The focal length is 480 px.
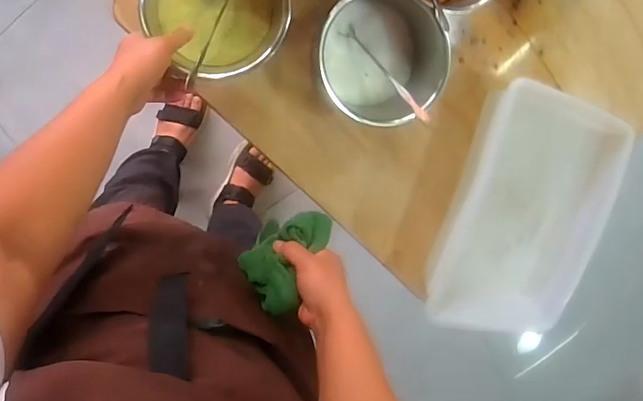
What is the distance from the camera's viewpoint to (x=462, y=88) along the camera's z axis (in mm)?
636

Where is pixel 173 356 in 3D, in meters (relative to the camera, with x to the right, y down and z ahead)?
(-0.101, 0.115, 0.316)

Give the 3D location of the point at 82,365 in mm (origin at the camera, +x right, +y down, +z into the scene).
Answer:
(-124, 94, 222)

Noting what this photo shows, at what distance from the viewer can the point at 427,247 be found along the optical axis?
72.0cm

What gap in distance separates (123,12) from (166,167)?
490 mm

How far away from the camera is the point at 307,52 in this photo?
0.57 m

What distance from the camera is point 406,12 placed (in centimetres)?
57.5

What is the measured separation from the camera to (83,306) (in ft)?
1.27

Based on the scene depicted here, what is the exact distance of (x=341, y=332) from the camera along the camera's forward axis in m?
0.46

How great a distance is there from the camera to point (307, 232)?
20.50 inches

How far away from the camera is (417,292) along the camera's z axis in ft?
2.54

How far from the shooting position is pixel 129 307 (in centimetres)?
39.9

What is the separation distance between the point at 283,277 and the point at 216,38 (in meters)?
0.29

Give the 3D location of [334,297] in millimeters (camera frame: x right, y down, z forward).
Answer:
(15, 99, 477)
